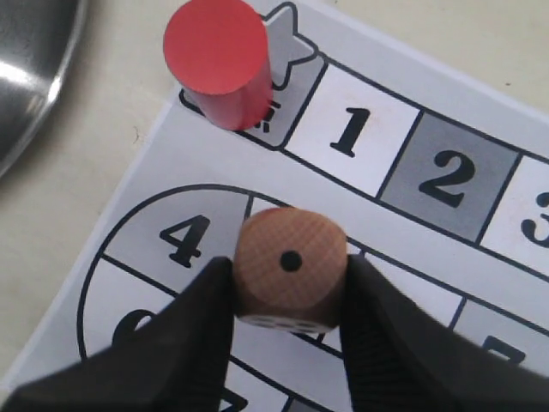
Query: Is the surface at [502, 249] located more distant from the camera compared to the surface at [391, 350]? True or false?
Result: True.
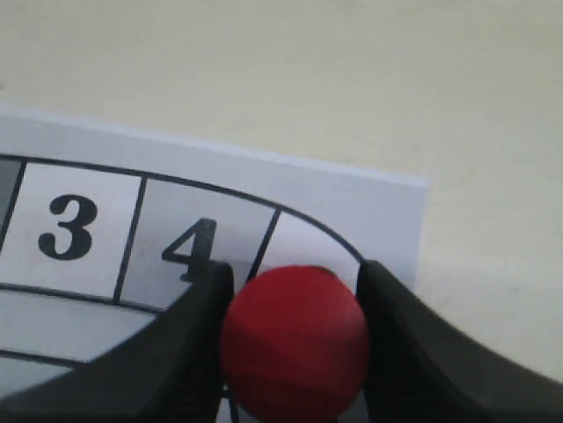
Query: Is the surface at [242, 16] located more distant from the camera compared to the surface at [28, 351]? True or false?
Result: True.
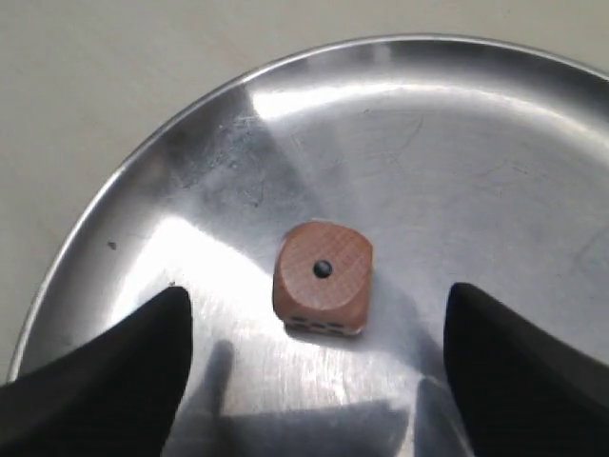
Query: Is the surface at [128, 292] located more distant from the camera compared to the surface at [51, 29]? True or false?
Result: False.
